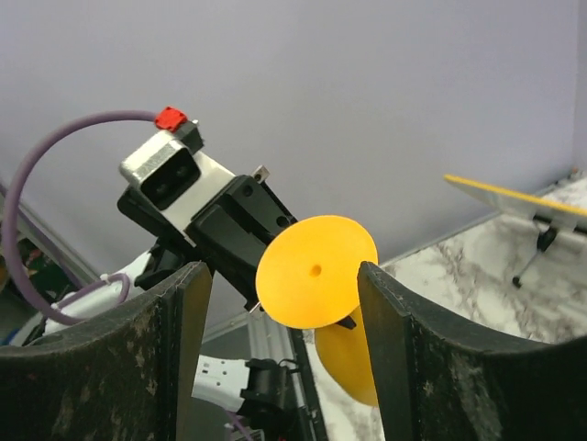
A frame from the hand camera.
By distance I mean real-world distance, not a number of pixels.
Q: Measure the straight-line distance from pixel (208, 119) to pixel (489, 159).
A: Pixel (489, 159) lies at a distance from pixel (208, 119) of about 23.3 inches.
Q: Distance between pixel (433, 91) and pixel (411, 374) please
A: A straight line from pixel (433, 91) to pixel (411, 374) would be 27.1 inches long.
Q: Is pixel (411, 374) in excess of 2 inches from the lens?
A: Yes
